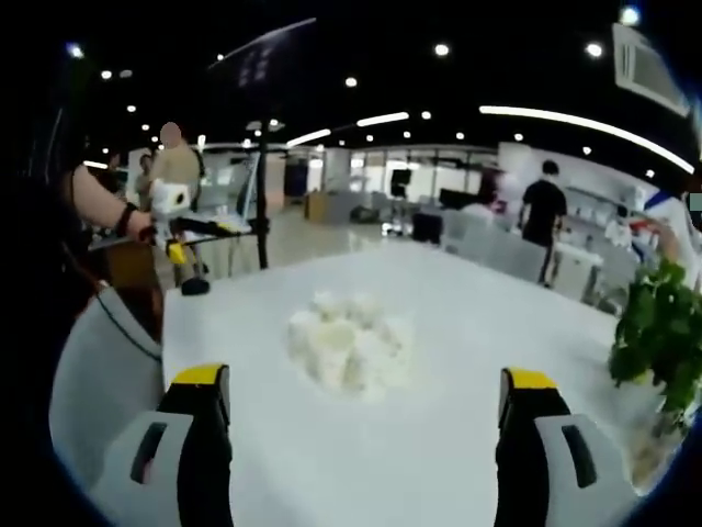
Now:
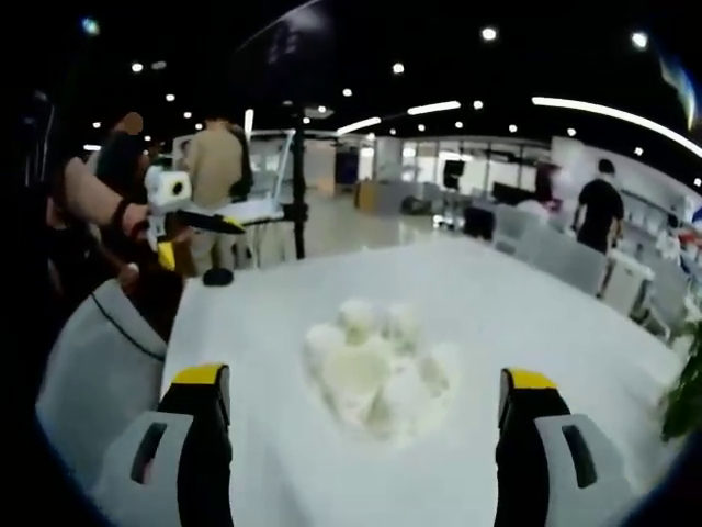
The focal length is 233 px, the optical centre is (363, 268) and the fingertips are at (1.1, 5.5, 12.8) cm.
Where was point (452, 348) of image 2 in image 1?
[414, 332]
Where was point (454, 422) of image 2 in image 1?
[419, 390]
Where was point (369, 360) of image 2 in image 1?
[341, 347]
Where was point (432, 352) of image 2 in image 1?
[396, 336]
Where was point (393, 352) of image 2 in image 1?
[361, 338]
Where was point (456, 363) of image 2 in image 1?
[418, 344]
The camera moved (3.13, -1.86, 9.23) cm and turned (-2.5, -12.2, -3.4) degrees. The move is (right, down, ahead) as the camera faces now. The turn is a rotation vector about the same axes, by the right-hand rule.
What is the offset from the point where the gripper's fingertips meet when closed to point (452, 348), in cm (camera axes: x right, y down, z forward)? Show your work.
Match in image 1: (414, 332)
Lens distortion: too large to triangulate
Depth: about 26.7 cm
Right of the camera: about 11.2 cm
Down from the camera: about 10.1 cm
From the fingertips = (right, down, depth) - fingertips = (11.2, 10.1, 26.7) - (1.1, 5.5, 12.8) = (10.1, 4.6, 13.9) cm
Between the fingers? no
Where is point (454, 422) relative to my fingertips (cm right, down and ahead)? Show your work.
Match in image 1: (419, 390)
Lens distortion: too large to triangulate
Depth: about 24.3 cm
Right of the camera: about 12.0 cm
Down from the camera: about 20.4 cm
From the fingertips = (right, down, depth) - fingertips = (12.0, 20.4, 24.3) - (1.1, 5.5, 12.8) = (10.9, 14.9, 11.5) cm
Between the fingers? no
